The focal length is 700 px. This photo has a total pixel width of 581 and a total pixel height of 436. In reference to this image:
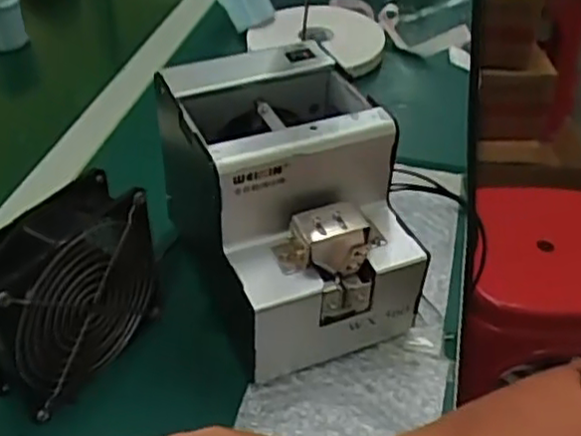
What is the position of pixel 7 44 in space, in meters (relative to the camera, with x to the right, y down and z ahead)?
(-0.347, -0.213, 0.849)

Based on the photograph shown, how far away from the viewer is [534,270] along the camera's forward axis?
1224 millimetres

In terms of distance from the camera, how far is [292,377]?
1.513 feet

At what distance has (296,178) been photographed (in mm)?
436

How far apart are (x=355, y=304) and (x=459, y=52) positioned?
0.49 meters

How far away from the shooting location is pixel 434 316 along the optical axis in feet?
1.69

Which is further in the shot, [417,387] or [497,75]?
[497,75]

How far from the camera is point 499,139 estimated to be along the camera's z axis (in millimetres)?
1622

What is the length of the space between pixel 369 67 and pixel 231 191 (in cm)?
42.9

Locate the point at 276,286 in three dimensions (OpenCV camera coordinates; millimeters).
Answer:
(-9, 42, 427)

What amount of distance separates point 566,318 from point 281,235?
60.4cm

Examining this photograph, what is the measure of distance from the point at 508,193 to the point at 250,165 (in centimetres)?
79.8

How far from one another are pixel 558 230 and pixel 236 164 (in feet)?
3.08

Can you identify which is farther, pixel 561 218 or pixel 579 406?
pixel 561 218

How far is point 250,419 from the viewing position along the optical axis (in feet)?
1.45

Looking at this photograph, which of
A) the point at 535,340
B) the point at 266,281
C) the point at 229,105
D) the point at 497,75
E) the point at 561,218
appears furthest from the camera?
the point at 497,75

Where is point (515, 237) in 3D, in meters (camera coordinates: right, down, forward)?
(0.378, 0.033, 1.178)

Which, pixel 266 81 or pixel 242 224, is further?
pixel 266 81

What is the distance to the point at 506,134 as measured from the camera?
5.353 feet

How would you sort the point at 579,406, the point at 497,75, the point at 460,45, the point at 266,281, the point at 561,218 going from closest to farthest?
the point at 579,406, the point at 266,281, the point at 460,45, the point at 561,218, the point at 497,75

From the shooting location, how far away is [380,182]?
47.3cm

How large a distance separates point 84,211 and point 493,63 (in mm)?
1356

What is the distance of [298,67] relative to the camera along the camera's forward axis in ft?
1.66
